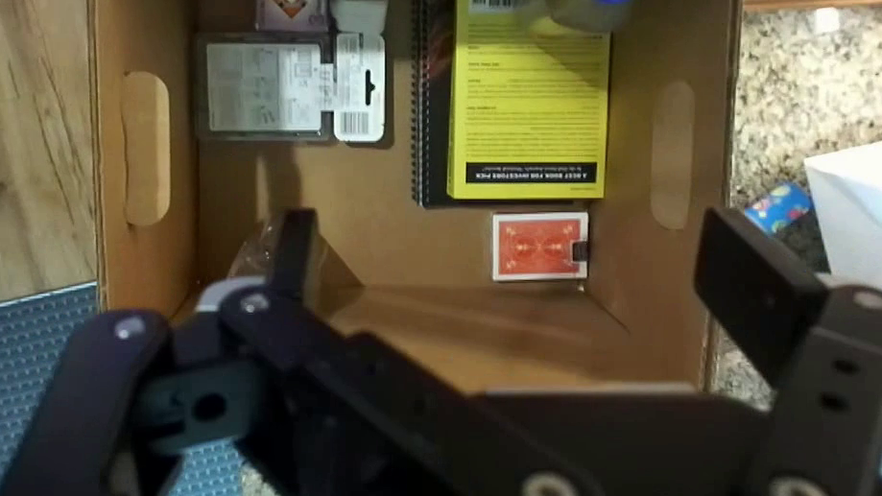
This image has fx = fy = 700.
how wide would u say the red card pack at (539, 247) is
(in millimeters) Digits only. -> 66
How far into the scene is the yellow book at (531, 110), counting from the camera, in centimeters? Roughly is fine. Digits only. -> 63
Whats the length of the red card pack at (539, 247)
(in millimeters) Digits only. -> 92
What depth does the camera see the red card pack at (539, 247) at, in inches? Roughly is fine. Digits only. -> 27
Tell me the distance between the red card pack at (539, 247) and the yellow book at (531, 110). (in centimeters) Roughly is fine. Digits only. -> 14
